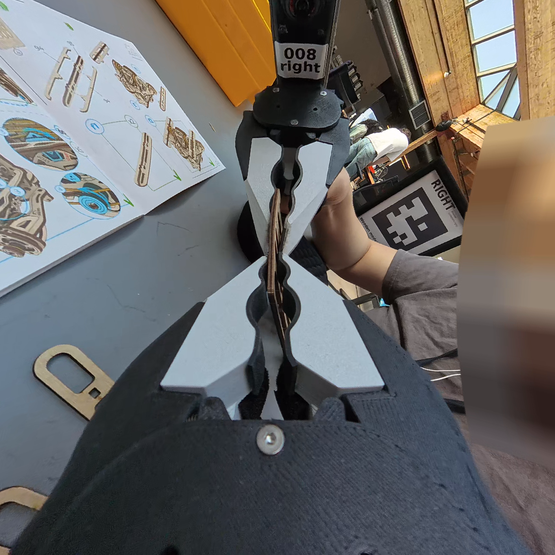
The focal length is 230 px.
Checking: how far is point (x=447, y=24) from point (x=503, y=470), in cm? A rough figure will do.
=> ~765 centimeters
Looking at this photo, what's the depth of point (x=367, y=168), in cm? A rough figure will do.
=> ~355 centimeters
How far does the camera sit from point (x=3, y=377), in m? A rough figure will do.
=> ~0.09 meters
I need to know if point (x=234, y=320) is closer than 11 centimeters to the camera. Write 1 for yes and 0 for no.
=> 1
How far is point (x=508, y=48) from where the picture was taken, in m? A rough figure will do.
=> ~4.33 meters
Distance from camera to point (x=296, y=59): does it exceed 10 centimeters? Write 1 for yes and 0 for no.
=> 1
